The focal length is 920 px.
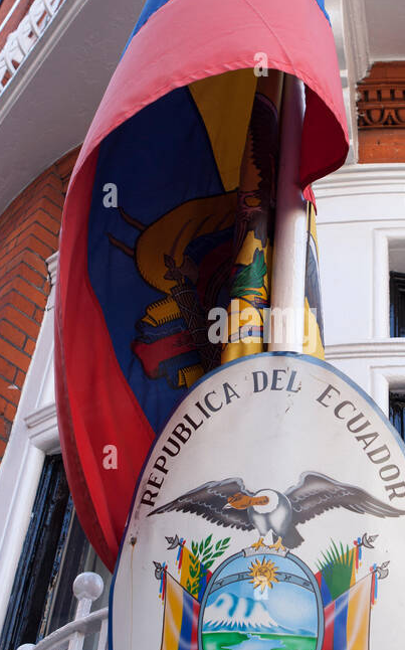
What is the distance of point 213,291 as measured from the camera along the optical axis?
108 inches

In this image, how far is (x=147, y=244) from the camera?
2.76 m

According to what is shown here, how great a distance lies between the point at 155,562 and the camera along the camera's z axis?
7.02ft

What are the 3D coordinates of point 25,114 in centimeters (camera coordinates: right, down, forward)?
(-96, -114, 513)

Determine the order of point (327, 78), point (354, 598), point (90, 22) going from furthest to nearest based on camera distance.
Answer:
1. point (90, 22)
2. point (327, 78)
3. point (354, 598)

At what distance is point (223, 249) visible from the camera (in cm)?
280

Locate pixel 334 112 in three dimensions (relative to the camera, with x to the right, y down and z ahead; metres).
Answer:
(0.33, -0.53, 2.30)

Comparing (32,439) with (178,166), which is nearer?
(178,166)

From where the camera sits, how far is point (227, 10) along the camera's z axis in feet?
7.94

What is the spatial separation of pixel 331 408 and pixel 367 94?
266 centimetres

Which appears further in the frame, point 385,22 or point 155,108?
point 385,22

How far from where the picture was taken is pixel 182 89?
2.92m

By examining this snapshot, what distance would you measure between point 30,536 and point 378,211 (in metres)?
2.07

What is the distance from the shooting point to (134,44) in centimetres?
254

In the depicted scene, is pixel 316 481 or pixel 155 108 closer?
pixel 316 481

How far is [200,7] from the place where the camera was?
2464 millimetres

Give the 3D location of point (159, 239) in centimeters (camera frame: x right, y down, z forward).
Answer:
(-13, -25, 276)

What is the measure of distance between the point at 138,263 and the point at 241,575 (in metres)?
1.09

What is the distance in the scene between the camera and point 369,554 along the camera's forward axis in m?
1.97

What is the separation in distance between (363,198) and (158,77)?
197 centimetres

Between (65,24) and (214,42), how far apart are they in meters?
2.63

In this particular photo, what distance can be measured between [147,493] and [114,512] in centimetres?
17

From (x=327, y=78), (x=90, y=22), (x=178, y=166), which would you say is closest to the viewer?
(x=327, y=78)
